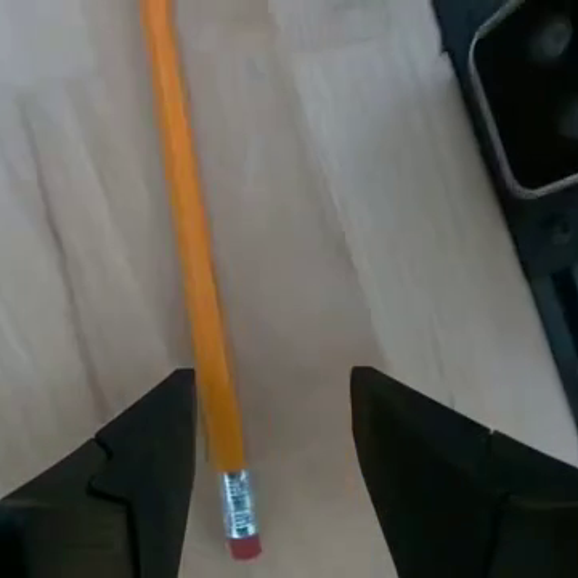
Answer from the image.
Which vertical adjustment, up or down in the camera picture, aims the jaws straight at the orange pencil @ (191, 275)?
up

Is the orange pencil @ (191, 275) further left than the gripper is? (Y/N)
Y

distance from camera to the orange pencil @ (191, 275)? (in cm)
12.0

